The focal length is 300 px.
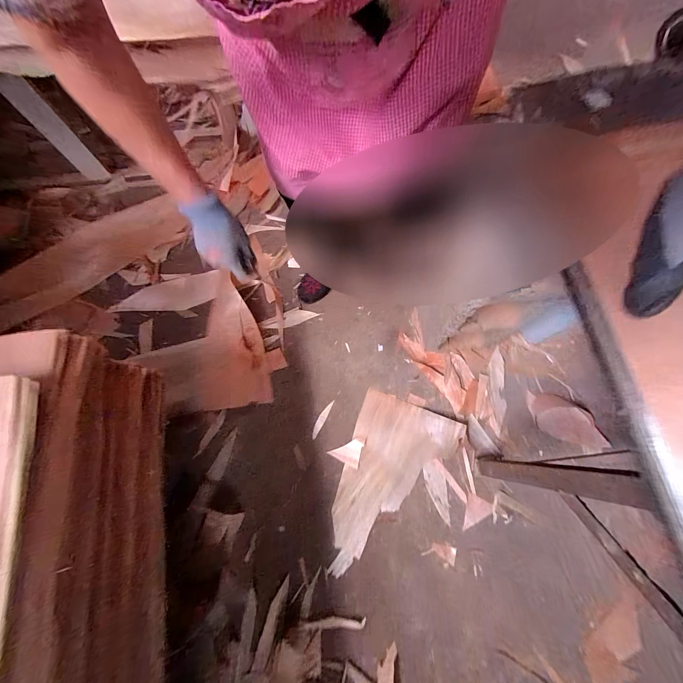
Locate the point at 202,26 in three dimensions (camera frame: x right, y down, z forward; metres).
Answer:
(-0.329, -0.743, 0.701)

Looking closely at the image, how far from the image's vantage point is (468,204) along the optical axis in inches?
23.45

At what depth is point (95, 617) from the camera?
0.41 metres

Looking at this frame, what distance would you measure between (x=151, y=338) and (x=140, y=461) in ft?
1.74

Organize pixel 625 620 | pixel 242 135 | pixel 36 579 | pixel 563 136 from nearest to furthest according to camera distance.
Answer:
pixel 36 579 < pixel 563 136 < pixel 625 620 < pixel 242 135

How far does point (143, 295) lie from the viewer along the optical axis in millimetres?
1014

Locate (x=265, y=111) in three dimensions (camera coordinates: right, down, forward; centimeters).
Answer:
(-12.5, -37.7, 48.7)

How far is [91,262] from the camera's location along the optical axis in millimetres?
1031

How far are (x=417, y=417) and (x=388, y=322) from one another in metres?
0.31

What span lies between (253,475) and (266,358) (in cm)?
33.4

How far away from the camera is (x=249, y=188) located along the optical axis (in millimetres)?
1119

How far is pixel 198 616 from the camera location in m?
0.66

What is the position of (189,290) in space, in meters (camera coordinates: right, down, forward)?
(-0.520, -0.176, 1.016)

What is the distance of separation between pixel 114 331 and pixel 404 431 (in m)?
0.97

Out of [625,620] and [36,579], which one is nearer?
[36,579]

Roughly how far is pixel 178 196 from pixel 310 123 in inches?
9.68

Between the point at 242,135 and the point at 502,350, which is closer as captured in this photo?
the point at 502,350

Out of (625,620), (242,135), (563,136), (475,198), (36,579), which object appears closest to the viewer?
(36,579)

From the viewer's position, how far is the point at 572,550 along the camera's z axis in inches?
29.91

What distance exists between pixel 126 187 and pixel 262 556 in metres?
1.35

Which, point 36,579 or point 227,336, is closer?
point 36,579

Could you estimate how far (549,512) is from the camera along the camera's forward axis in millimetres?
787

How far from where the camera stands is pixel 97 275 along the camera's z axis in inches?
40.52
